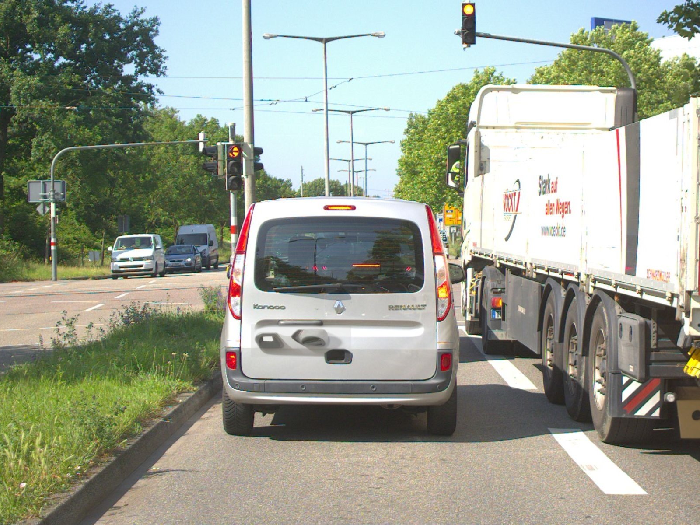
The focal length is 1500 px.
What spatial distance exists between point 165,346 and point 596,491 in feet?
24.3

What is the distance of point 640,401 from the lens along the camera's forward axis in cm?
1022

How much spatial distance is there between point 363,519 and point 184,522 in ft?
3.12

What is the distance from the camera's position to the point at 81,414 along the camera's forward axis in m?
9.92

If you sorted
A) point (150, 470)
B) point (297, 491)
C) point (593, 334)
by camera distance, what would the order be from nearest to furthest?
point (297, 491), point (150, 470), point (593, 334)

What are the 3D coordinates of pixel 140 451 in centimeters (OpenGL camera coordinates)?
(-134, -120, -959)

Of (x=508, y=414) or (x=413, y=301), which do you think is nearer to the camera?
(x=413, y=301)

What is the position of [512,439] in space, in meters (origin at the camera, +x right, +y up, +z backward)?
(1.23, -1.32, -11.30)

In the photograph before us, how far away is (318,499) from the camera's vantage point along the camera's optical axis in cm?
863

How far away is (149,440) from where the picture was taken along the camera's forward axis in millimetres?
10069

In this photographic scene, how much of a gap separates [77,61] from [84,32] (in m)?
4.63

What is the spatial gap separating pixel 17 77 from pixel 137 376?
63810 mm

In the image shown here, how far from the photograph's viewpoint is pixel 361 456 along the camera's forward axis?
10413mm

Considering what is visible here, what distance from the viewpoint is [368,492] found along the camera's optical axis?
8855mm

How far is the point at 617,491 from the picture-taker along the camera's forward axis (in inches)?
352

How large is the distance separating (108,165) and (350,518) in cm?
6823

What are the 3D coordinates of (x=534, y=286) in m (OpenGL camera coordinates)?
(1.89, -0.25, -15.35)

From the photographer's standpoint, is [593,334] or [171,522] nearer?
[171,522]

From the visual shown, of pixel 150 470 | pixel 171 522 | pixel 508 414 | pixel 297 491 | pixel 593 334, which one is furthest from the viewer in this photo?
pixel 508 414

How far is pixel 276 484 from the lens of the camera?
9.12m

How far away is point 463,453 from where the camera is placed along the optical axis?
34.7ft

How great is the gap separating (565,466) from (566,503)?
1253mm
